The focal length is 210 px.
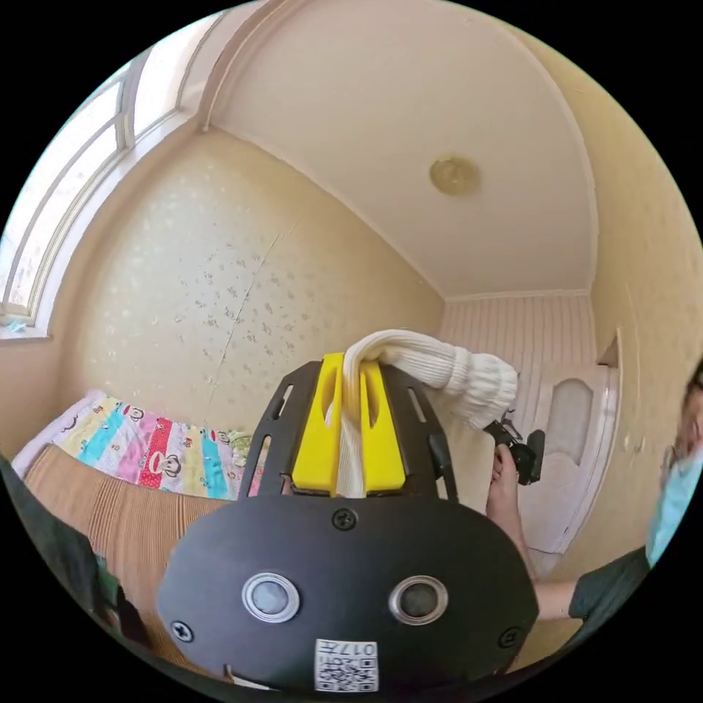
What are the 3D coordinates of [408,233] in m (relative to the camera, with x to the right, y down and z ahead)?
(0.808, -1.856, 2.659)

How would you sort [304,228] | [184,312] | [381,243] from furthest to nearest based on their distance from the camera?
[381,243]
[304,228]
[184,312]

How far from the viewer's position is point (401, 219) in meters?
2.449

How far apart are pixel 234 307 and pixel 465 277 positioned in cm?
360.7

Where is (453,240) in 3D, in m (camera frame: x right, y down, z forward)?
(1.456, -1.735, 2.528)

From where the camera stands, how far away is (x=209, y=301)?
59.94 inches

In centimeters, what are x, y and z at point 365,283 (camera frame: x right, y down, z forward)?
(15.4, -100.6, 265.2)

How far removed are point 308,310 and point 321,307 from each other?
0.165 meters

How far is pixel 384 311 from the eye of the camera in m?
2.907

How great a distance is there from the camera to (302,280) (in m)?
2.089

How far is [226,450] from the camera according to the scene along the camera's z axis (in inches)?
53.78

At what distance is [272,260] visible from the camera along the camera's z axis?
1850mm

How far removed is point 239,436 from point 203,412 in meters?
0.406

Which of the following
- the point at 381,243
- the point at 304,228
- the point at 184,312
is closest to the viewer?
the point at 184,312

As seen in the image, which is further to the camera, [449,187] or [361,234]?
[361,234]

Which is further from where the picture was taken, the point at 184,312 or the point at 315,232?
the point at 315,232

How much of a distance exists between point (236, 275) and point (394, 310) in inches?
86.48

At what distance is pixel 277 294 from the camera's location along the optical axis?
1.927m

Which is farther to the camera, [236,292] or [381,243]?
[381,243]

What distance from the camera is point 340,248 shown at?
7.738ft

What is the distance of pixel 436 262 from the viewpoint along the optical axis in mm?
3095

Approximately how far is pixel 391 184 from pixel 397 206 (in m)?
0.356

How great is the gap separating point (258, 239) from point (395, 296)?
2.079 meters
